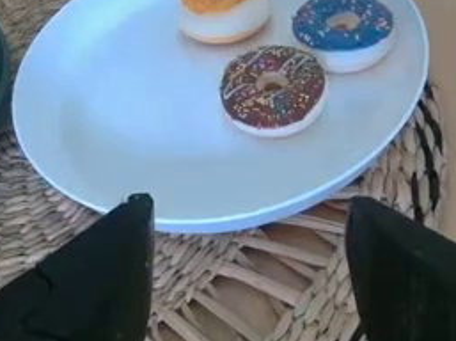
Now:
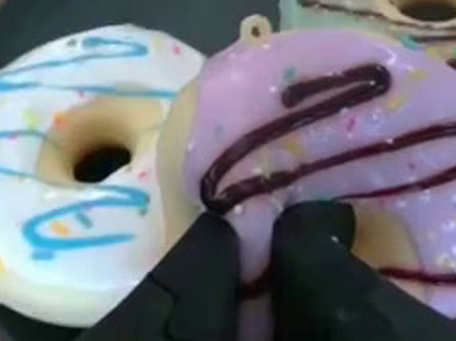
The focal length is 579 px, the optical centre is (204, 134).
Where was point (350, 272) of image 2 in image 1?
on the gripper
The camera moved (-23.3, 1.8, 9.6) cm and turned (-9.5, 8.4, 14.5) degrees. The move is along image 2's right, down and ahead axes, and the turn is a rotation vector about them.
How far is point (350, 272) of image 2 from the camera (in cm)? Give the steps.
Same point in image 1: it moves with the camera, so can't triangulate
Estimated depth ≈ 7.4 cm
